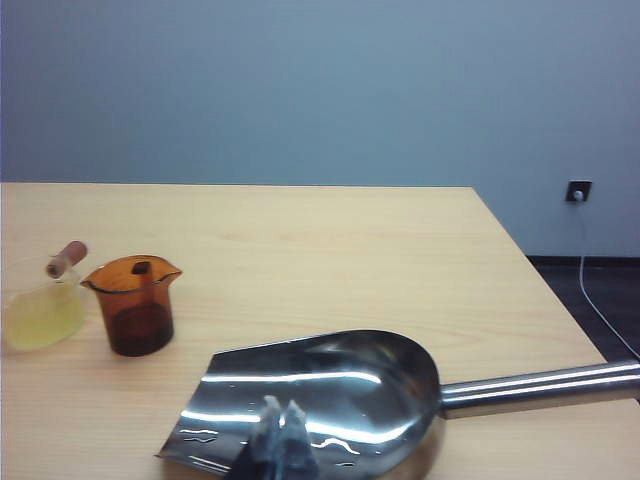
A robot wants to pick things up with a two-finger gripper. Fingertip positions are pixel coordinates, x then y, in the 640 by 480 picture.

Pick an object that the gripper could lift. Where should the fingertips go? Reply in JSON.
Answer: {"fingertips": [[76, 318], [188, 288]]}

